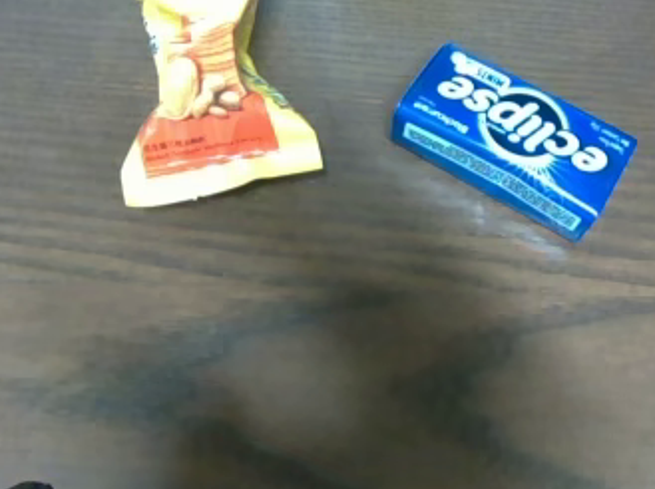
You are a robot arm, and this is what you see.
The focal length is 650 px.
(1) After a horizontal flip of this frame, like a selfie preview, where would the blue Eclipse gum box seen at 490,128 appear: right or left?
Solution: Left.
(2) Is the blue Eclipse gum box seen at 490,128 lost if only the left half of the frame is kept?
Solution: Yes.
